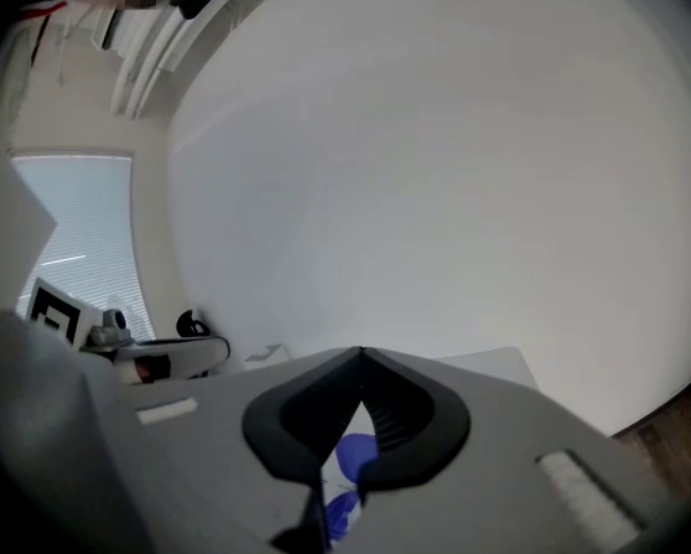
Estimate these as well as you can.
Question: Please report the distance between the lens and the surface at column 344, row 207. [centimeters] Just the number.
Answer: 43.8

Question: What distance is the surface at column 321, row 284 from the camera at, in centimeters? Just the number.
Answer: 53.1

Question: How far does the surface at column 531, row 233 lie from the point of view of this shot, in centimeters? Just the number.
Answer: 26.5

